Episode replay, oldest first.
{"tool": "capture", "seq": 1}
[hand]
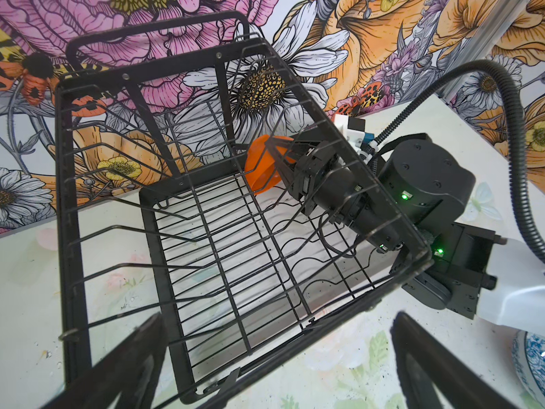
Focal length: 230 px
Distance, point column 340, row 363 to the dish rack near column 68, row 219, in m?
around 0.352 meters
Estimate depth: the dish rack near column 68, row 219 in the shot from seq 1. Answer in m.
around 0.149 meters
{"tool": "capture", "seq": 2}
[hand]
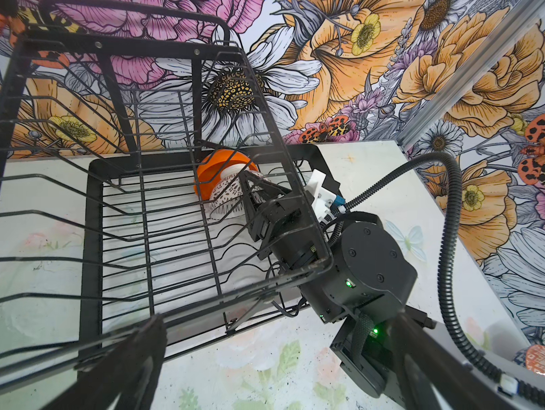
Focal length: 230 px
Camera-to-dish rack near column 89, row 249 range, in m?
around 0.311 meters
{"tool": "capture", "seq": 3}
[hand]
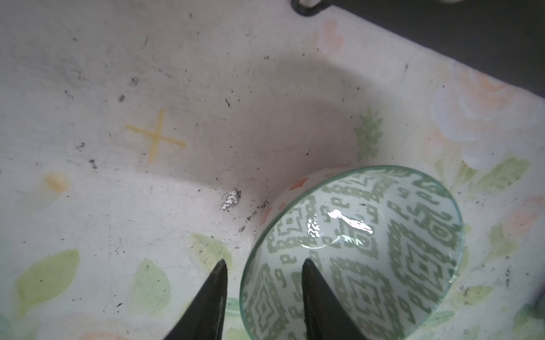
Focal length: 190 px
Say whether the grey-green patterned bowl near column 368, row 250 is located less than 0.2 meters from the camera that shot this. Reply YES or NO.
YES
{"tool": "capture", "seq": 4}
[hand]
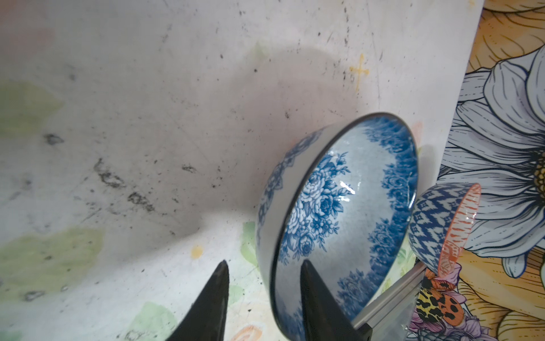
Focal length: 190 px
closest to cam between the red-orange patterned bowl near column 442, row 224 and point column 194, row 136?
point column 194, row 136
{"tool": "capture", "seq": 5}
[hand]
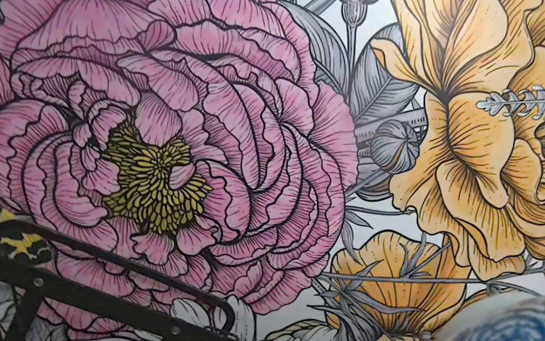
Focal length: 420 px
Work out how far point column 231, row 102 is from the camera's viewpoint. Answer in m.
around 0.420 meters
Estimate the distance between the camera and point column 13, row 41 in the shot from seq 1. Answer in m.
around 0.239 meters
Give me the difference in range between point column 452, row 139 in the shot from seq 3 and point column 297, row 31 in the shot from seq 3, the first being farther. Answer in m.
around 0.038 meters
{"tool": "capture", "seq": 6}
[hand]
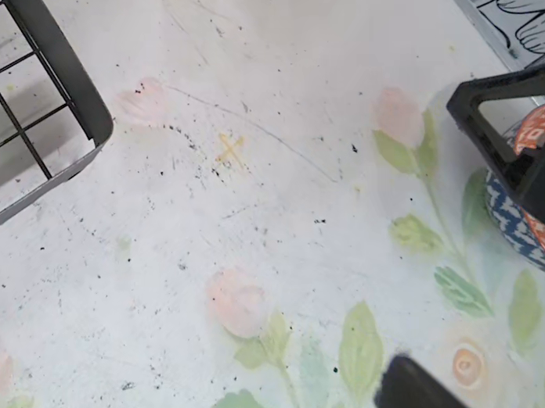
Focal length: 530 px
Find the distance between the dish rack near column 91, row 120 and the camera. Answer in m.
around 0.269 meters
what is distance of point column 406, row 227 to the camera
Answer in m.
around 0.419 meters
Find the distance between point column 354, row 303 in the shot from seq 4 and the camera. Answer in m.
around 0.127 meters
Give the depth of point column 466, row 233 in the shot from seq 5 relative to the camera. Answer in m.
around 0.432 meters
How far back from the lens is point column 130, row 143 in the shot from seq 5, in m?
around 0.433 meters
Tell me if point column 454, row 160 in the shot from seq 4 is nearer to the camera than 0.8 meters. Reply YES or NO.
YES
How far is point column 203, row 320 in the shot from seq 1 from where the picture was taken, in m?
around 0.349 meters
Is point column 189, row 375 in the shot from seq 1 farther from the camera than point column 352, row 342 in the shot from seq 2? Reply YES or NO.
YES
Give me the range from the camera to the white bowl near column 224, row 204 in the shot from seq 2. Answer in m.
around 0.390 meters
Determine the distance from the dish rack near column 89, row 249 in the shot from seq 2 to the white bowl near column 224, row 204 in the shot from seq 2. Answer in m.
around 0.185 meters
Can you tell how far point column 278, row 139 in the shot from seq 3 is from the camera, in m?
around 0.127 meters
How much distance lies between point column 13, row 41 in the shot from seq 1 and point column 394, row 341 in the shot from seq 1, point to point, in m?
around 0.407 meters
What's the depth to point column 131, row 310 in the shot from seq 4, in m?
around 0.104 meters
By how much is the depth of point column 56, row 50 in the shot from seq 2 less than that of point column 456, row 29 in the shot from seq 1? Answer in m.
0.269 meters
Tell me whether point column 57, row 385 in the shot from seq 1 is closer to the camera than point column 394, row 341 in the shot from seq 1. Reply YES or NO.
NO
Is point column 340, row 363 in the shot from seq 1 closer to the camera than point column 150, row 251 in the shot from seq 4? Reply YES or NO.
NO
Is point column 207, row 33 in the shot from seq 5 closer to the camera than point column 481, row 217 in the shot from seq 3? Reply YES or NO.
NO
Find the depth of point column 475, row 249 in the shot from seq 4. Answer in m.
around 0.347 meters
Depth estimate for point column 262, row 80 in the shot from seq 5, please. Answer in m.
around 0.415 meters
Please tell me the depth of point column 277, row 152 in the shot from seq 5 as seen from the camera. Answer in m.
around 0.426 meters
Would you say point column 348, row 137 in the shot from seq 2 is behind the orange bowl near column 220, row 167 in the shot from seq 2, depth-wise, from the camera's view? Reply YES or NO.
YES
